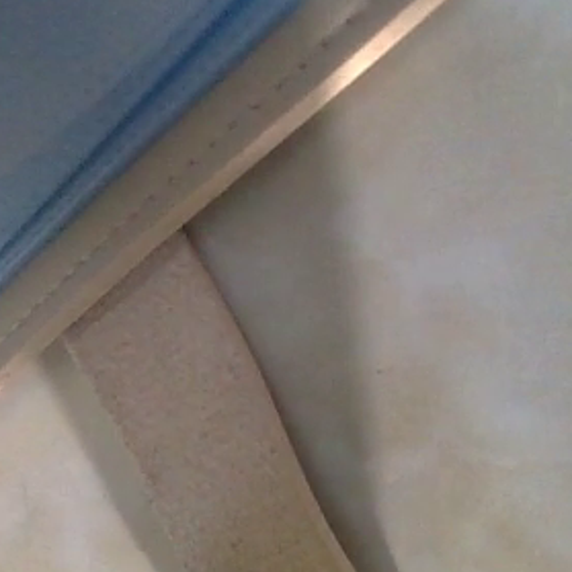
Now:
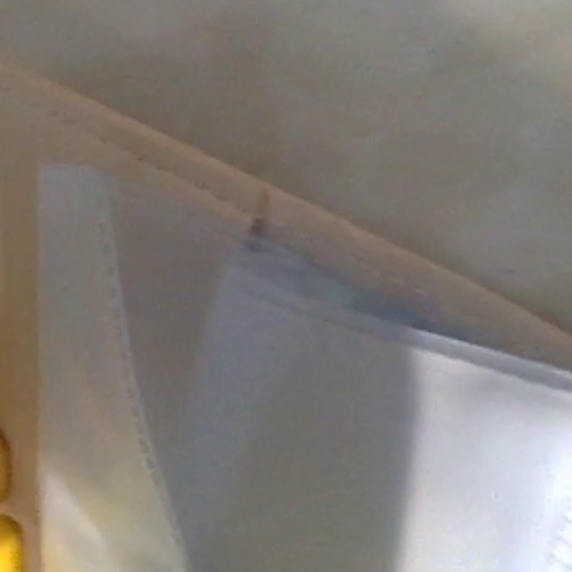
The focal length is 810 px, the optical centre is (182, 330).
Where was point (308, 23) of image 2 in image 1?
out of view
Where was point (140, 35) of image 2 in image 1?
out of view
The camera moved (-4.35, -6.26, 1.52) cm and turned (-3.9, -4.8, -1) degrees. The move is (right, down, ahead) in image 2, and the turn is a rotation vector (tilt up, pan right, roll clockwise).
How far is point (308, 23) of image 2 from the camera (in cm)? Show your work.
In image 1: out of view, so can't triangulate
Depth ≈ 9.3 cm
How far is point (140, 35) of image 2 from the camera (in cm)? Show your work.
In image 1: out of view, so can't triangulate
Depth ≈ 10.9 cm
